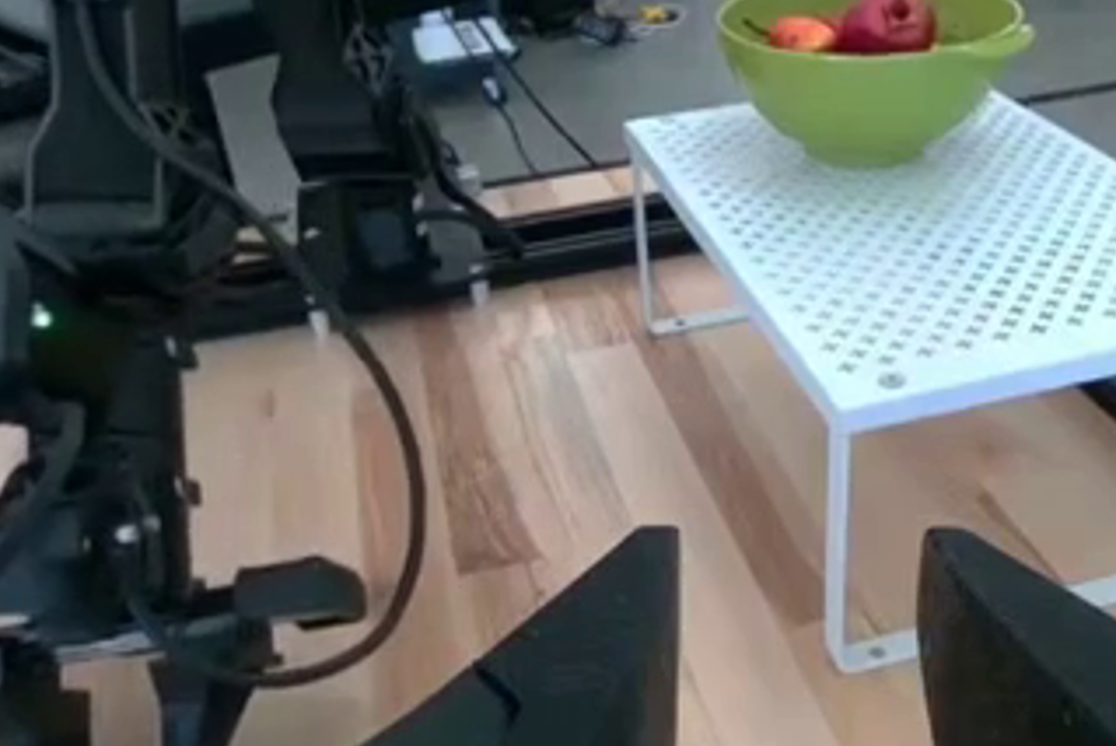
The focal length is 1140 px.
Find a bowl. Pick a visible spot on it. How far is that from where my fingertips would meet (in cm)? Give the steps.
Where the fingertips would meet: at (810, 569), depth ≈ 10.9 cm
Bowl: at (858, 106), depth ≈ 52.9 cm
Ahead = object depth − fingertip depth = 52.9 − 10.9 = 42.0 cm
Right of the fingertips ≈ 6.3 cm
Down from the fingertips ≈ -14.4 cm
Straight-line distance = √(ahead² + right² + down²) = √(42.0² + 6.3² + (-14.4)²) = 44.8 cm
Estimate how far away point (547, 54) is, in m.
3.88
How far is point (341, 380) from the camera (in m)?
0.69
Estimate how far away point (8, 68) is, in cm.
93.1
